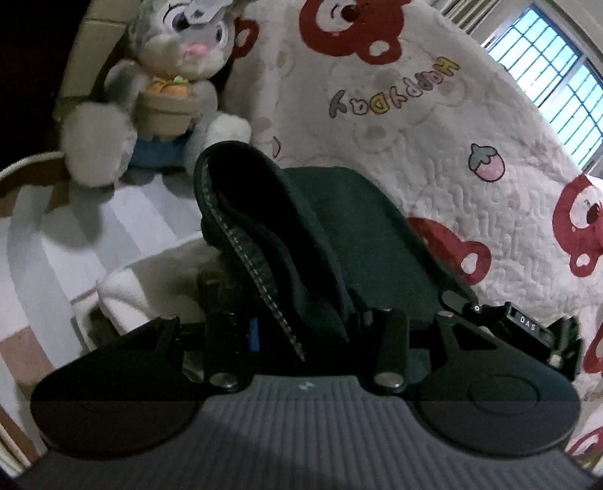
Tell me the distance from the camera to the spot at (540, 284). Answer in centimeters. Digits only. Answer: 38.9
How far does the spot at (249, 120) sit from the spot at (348, 165), in centimeters? Digits only. Answer: 19.1
what depth is the spot at (500, 261) at
Answer in centimeters. Digits only. Answer: 41.3
Estimate the distance between the camera and the spot at (249, 120). Answer in centimeters. Digits only. Answer: 46.5
What's the depth to the spot at (311, 121), in centimeters? Digits only. Answer: 46.5
